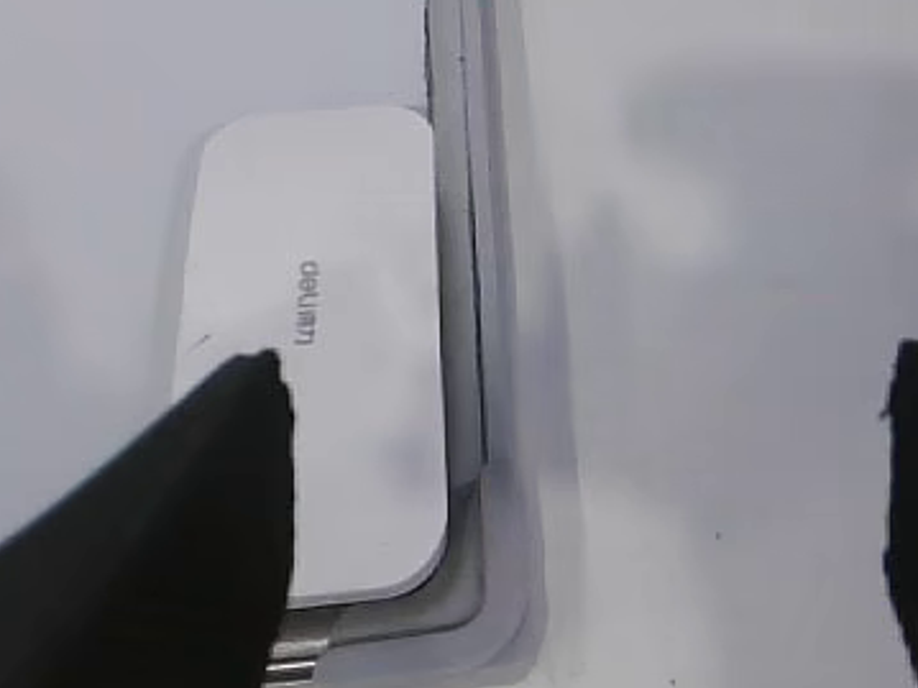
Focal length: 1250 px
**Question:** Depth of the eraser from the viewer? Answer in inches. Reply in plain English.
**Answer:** Close to 11.2 in.

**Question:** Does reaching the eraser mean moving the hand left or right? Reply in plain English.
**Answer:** I'd say left.

